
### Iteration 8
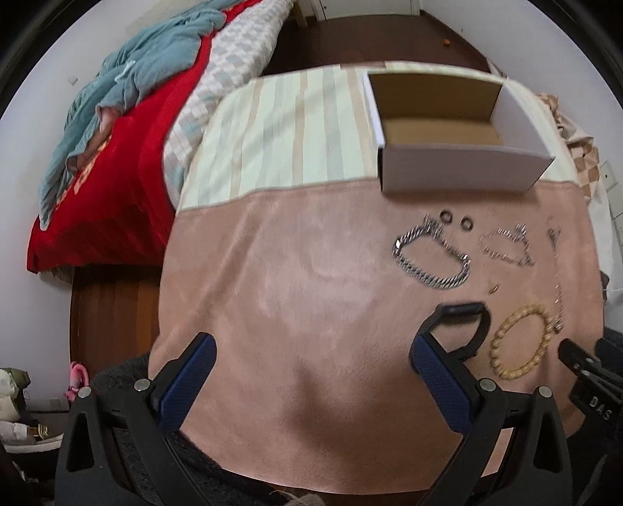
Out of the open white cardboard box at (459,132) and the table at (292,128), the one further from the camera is the table.

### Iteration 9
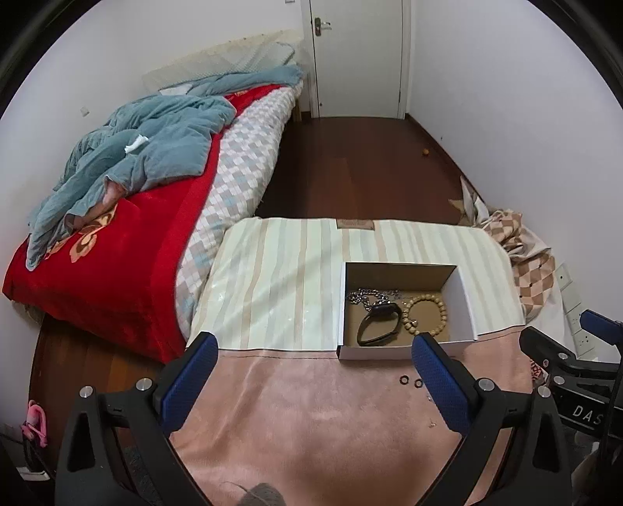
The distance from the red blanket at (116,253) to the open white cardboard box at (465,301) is 64 cm.
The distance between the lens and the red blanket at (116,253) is 38 cm.
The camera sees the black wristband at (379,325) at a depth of 34 cm.
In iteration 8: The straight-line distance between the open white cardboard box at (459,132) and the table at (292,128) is 21 cm.
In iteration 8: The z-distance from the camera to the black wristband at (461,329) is 17 cm.
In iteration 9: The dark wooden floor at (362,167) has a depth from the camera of 139 cm.
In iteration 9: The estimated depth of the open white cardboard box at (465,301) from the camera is 28 cm.
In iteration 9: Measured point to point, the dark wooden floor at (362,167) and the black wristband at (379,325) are 128 cm apart.
